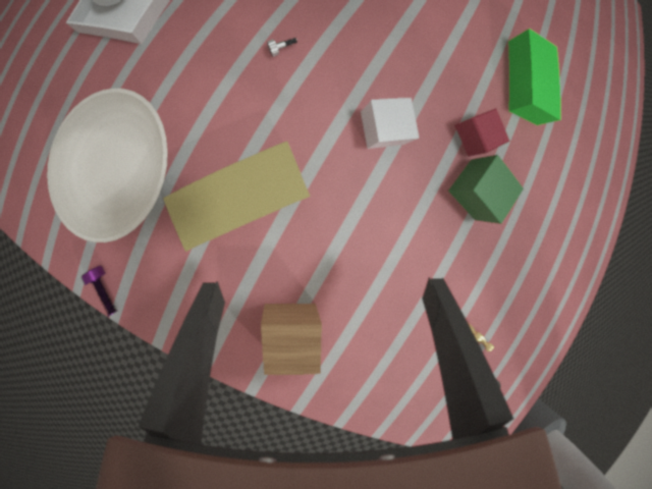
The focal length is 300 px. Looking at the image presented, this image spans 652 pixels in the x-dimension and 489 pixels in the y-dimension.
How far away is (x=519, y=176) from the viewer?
25.5 cm

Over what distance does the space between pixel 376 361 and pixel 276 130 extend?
21.4 centimetres

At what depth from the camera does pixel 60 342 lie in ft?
2.58

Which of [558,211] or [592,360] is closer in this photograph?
[558,211]

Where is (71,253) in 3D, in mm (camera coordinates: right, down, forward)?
(-230, 8, 208)

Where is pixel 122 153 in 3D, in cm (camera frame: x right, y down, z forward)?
(-16.5, -7.4, 20.1)

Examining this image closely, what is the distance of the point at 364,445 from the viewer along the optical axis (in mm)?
1002

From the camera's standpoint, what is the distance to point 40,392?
2.594 feet

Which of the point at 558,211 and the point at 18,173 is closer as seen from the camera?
the point at 18,173

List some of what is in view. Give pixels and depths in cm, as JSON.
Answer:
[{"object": "bowl", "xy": [107, 165], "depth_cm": 20.0}, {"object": "bolt", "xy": [279, 45], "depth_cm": 20.1}, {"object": "cube", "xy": [291, 339], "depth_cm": 20.3}, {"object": "block", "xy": [236, 196], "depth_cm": 20.1}]

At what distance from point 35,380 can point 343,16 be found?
1591mm

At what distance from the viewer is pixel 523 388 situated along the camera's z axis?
0.983 ft

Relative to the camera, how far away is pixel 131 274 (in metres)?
0.22

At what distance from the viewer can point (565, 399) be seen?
1181 mm

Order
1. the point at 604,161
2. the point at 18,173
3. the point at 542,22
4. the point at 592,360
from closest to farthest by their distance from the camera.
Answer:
1. the point at 18,173
2. the point at 542,22
3. the point at 604,161
4. the point at 592,360

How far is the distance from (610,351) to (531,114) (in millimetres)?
1996

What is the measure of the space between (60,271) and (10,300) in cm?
114.9

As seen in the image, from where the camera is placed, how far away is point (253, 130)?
218 mm
